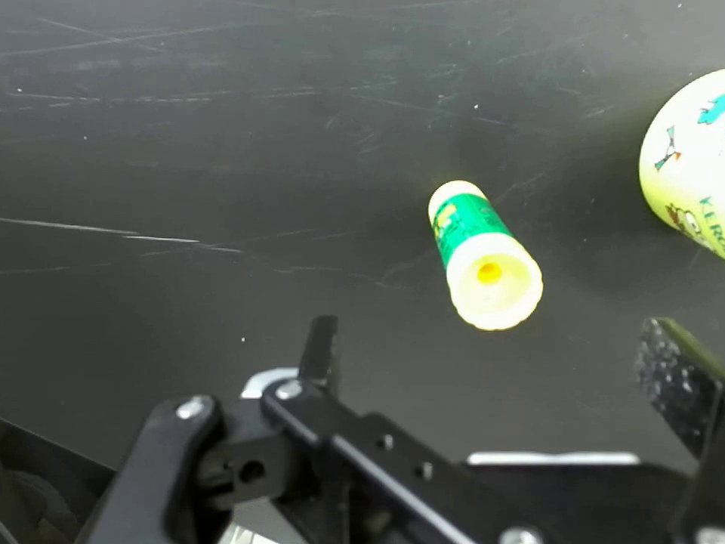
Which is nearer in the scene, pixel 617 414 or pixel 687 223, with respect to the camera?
pixel 687 223

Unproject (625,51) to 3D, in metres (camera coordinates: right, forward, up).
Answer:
(0.127, 0.262, 0.106)

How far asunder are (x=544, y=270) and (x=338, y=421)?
23.2 cm

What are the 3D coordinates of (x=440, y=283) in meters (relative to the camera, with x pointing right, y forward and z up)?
(0.044, 0.309, -0.007)

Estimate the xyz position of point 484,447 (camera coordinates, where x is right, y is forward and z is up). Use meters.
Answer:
(0.078, 0.349, -0.112)

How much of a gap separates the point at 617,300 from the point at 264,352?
20.6 centimetres

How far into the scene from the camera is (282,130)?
0.928ft

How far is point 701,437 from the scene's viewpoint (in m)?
0.127

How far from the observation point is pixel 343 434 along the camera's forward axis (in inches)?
3.69

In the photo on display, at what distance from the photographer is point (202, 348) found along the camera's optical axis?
33.0 cm

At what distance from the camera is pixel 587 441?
1.132 feet

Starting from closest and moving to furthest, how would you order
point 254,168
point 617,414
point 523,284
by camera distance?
point 523,284 < point 254,168 < point 617,414

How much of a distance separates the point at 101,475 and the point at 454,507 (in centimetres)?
76.4

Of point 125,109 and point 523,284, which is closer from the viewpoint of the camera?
point 523,284

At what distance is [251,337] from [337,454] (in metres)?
0.243

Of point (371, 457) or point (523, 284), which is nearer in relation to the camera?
point (371, 457)

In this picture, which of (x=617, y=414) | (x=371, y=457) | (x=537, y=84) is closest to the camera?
(x=371, y=457)

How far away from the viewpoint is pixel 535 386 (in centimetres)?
33.1

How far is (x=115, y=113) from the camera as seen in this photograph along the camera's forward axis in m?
0.284

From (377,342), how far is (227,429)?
8.48 inches

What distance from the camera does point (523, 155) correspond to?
0.282 metres

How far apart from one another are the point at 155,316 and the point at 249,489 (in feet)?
0.752

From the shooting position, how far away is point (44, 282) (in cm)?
31.9
